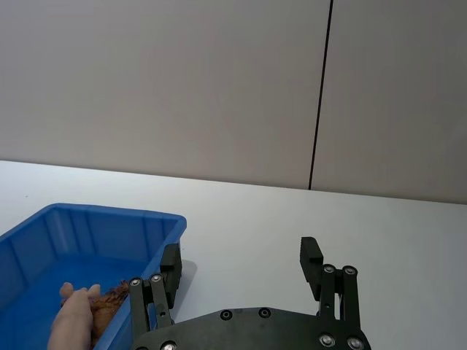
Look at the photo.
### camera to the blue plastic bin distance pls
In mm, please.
The camera is 362mm from the blue plastic bin.

